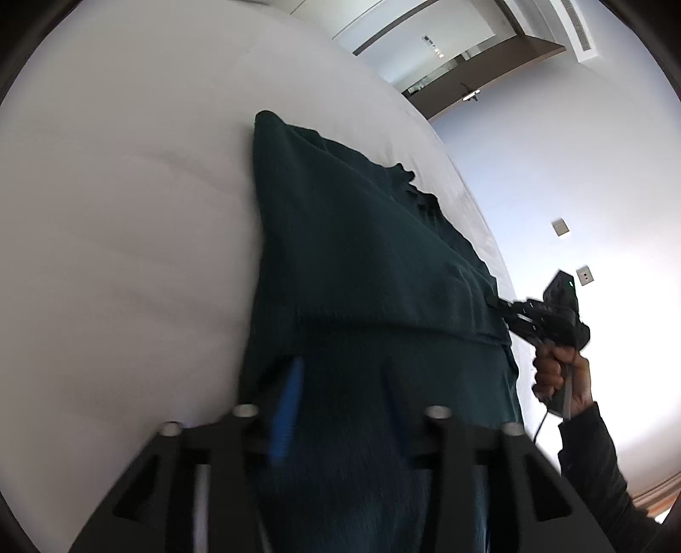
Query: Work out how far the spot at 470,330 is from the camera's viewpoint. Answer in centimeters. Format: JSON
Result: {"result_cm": 20.9}
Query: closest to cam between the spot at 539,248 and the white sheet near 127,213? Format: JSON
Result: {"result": "white sheet near 127,213"}
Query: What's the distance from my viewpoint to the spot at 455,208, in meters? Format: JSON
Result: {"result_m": 0.433}
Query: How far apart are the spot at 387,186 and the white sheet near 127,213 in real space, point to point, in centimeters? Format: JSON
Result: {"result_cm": 20.3}
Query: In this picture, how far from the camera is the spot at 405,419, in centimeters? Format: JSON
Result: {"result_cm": 7.3}
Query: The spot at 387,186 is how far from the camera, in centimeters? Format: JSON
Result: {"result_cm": 21.9}
